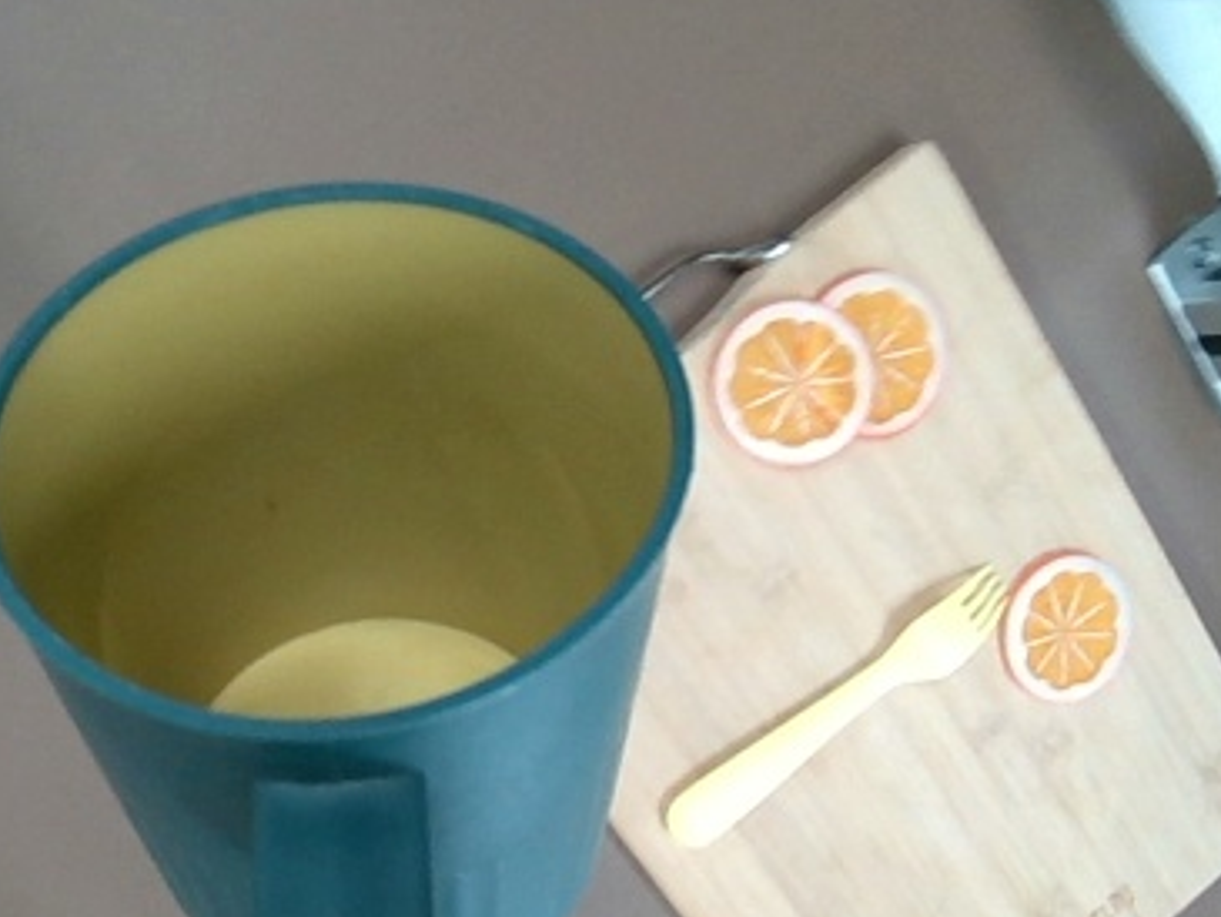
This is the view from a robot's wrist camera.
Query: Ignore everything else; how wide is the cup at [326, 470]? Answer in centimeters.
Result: 7.0
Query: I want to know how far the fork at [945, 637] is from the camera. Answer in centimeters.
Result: 48.3
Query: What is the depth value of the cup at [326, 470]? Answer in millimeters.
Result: 184
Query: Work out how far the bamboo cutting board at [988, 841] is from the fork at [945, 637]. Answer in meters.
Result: 0.092
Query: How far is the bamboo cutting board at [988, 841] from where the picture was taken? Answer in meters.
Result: 0.514
